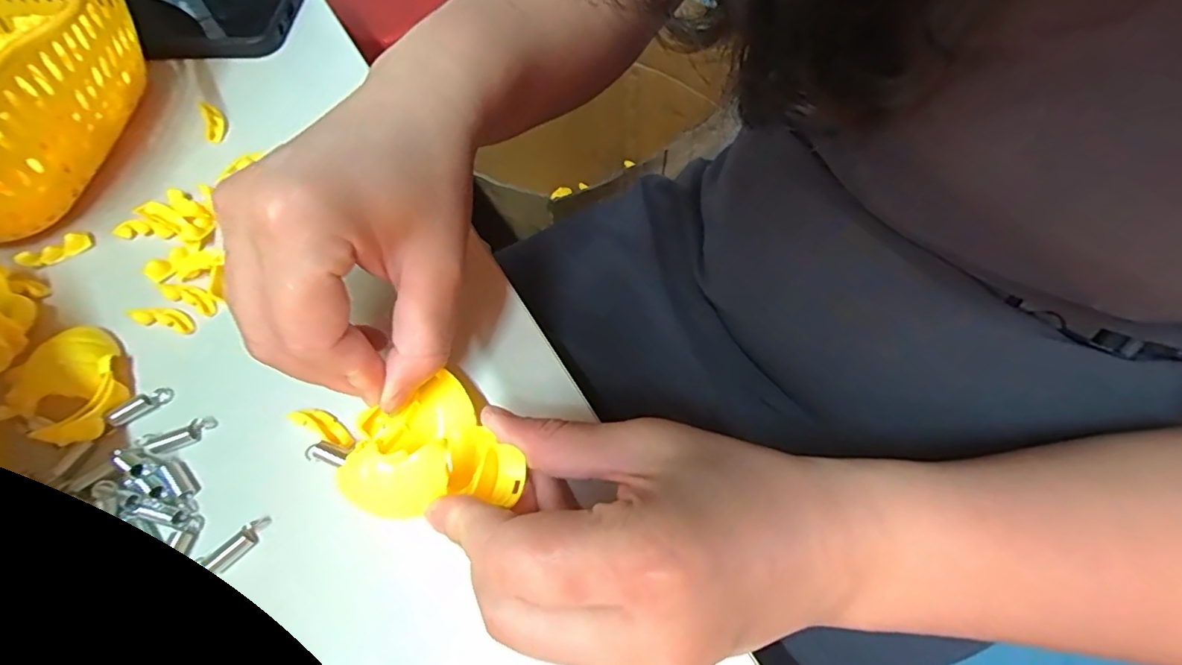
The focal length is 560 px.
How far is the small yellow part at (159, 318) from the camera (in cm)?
25.9
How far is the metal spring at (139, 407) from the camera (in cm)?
23.5
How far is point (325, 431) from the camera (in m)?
0.23
